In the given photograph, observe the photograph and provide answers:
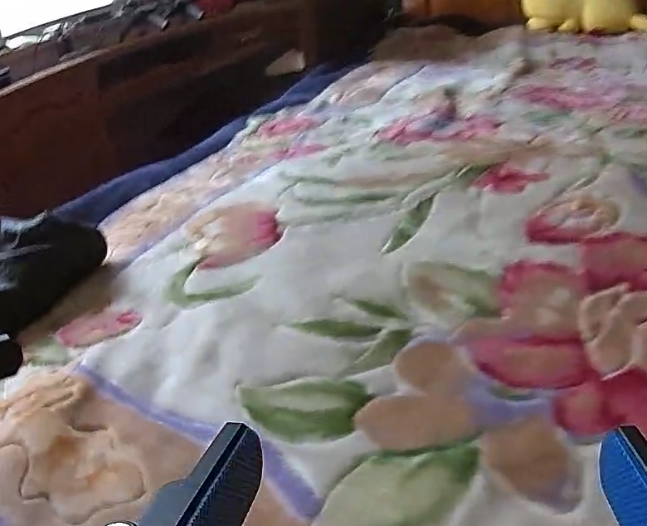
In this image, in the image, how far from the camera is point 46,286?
56.7 centimetres

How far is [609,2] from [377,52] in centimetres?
78.1

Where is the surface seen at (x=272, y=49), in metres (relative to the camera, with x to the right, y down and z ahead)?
(-0.184, -0.671, 1.546)

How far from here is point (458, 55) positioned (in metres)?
1.453

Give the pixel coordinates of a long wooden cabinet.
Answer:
(45, 121)

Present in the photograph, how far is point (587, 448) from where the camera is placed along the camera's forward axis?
265 millimetres

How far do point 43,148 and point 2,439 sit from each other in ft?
3.793

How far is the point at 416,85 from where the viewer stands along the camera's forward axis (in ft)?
3.759

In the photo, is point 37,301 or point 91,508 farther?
point 37,301

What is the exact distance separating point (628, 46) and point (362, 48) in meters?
0.835

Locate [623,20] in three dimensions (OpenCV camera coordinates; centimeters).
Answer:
(92.4, -82.5, 135.3)

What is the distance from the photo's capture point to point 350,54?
1.469m

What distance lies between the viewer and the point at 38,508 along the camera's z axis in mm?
276

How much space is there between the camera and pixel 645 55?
1.225 meters

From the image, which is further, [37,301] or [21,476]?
[37,301]

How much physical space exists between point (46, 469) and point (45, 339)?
0.225 m

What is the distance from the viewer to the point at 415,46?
154.2 centimetres
